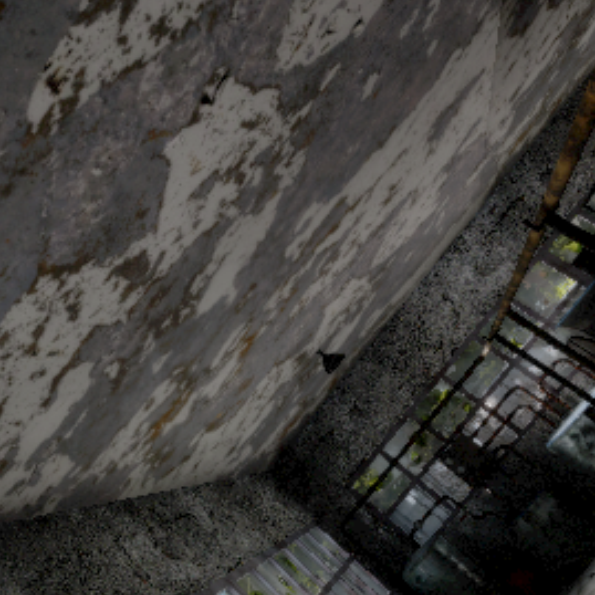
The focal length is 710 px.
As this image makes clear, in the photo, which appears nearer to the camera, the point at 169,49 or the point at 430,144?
the point at 169,49

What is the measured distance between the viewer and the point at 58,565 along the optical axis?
765cm

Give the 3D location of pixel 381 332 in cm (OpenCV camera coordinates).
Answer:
(210, 98, 2046)

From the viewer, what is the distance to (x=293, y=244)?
32.0 feet

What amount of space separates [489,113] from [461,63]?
12.2 feet

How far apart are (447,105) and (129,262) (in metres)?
7.02

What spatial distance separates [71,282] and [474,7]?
6794 millimetres

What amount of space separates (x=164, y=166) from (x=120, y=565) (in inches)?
217

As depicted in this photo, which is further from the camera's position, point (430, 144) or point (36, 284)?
point (430, 144)

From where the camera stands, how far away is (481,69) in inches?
469

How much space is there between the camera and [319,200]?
31.3 ft

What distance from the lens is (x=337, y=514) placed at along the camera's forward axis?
1980 cm

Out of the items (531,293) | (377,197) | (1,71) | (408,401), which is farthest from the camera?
(531,293)

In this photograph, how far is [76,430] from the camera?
7623 millimetres

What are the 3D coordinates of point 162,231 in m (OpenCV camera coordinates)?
(-1.28, -0.62, 6.47)

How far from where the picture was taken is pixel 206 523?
12.6 meters

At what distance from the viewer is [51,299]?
5.59 m

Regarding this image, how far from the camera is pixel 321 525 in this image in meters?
19.0

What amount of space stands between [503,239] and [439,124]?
9024 mm

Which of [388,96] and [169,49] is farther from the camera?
[388,96]

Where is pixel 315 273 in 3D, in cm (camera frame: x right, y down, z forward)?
(18, -38, 1150)

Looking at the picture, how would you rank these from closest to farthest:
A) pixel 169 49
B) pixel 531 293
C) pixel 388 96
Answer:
pixel 169 49
pixel 388 96
pixel 531 293

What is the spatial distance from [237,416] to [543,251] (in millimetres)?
10545
